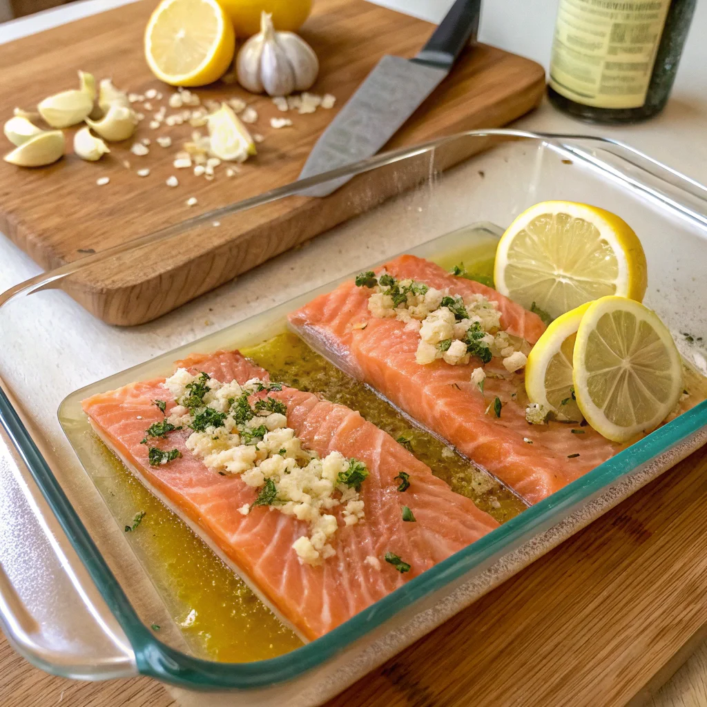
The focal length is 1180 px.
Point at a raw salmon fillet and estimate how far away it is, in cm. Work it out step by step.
Pixel: (277, 529)
Endpoints: (83, 405), (439, 560)
Apparent size = sqrt((439 - 83)^2 + (560 - 405)^2) = 388 px
Physical size ≈ 14.2 cm
Depth = focal length * physical size / apparent size = 1180 * 14.2 / 388 = 43.2 cm
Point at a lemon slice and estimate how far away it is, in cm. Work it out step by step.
Pixel: (568, 258)
Endpoints: (496, 258), (645, 257)
Apparent size = sqrt((645 - 496)^2 + (258 - 257)^2) = 149 px
Physical size ≈ 6.4 cm
Depth = focal length * physical size / apparent size = 1180 * 6.4 / 149 = 50.7 cm
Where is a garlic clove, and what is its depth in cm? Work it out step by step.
Pixel: (229, 137)
Endpoints: (216, 111), (242, 161)
Apparent size = sqrt((242 - 216)^2 + (161 - 111)^2) = 56 px
Physical size ≈ 2.9 cm
Depth = focal length * physical size / apparent size = 1180 * 2.9 / 56 = 61.1 cm
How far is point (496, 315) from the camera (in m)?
0.499
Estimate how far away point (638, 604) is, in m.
0.422
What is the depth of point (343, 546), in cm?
42.0
